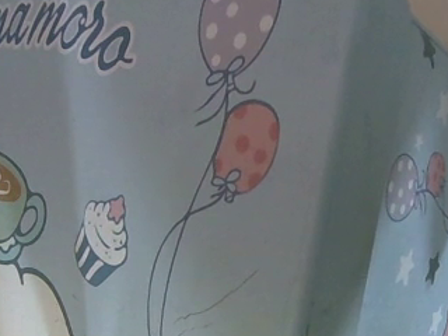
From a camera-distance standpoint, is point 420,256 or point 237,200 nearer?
point 237,200

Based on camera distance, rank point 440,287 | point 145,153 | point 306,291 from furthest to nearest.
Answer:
point 440,287 → point 145,153 → point 306,291

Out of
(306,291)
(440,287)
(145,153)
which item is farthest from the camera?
(440,287)

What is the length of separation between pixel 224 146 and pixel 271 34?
0.056ft

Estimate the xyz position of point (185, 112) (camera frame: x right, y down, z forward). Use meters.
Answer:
(-0.006, -0.008, 0.087)

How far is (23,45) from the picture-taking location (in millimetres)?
115

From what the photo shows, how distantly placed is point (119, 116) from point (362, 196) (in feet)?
0.141

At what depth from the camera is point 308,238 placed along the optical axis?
0.228ft

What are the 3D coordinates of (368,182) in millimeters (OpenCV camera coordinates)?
(21, 2, 78)

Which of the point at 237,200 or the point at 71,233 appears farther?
the point at 71,233

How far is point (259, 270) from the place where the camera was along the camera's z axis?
0.241 feet

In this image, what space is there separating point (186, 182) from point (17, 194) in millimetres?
44

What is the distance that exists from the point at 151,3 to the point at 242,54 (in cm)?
2.2

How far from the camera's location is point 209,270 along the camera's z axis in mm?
79

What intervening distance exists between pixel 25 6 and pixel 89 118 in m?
0.032

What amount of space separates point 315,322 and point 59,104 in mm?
64

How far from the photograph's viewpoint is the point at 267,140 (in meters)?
0.076

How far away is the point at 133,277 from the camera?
0.290ft

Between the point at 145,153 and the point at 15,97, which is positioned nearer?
the point at 145,153

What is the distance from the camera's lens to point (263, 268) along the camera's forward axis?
0.239 feet

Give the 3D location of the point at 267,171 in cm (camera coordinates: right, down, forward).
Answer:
(0.6, 0.1, 7.5)

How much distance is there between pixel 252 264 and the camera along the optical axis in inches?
2.92

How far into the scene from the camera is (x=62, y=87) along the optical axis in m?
0.106
